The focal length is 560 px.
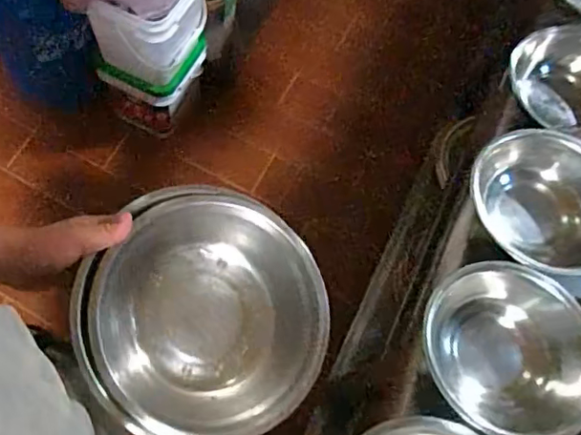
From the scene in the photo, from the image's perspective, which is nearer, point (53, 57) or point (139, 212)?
point (139, 212)

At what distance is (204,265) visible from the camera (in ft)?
2.054

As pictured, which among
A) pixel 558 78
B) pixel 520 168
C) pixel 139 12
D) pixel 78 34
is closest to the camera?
pixel 520 168

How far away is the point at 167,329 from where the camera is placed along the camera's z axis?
24.31 inches

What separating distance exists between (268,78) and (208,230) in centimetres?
113.4

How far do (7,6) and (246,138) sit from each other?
29.98 inches

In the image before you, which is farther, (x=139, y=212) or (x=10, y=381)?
(x=139, y=212)

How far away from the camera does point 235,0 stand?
1.546m

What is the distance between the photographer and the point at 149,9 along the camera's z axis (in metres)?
1.172

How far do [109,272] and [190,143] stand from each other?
1214 mm

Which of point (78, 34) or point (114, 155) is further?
point (114, 155)

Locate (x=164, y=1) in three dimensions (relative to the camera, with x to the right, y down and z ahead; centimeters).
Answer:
(-27.5, -47.3, 116.4)

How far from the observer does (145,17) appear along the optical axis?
117.2 centimetres

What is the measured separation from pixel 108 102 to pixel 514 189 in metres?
1.154

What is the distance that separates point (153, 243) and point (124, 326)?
88mm

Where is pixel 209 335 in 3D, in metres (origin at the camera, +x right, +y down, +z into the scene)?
(-0.092, 0.129, 0.622)

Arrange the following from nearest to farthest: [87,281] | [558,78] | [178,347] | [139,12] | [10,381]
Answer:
1. [10,381]
2. [87,281]
3. [178,347]
4. [558,78]
5. [139,12]

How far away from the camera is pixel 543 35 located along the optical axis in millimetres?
898

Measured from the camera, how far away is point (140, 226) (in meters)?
0.557

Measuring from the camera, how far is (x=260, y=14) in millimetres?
1600

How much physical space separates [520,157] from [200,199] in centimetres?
47.0

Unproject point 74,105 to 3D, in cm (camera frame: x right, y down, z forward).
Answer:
(-64.6, -33.4, 156.9)

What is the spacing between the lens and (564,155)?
803 millimetres
